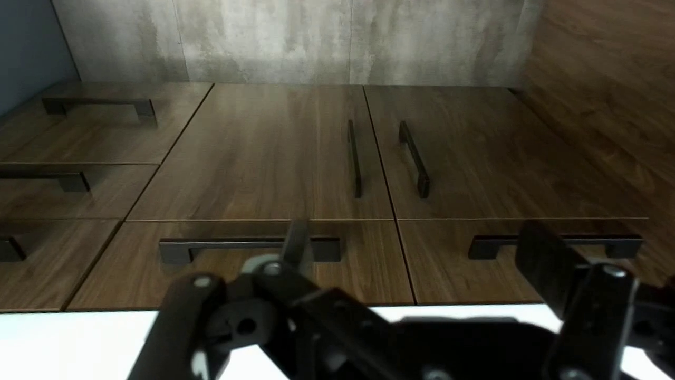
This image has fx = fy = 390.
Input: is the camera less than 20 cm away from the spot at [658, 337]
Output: yes
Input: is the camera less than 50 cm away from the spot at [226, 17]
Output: no
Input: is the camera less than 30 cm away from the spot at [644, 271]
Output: no
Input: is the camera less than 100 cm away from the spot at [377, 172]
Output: yes
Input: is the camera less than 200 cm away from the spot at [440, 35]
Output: yes
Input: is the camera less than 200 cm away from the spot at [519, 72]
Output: yes
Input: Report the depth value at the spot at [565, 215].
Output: 58.1 cm
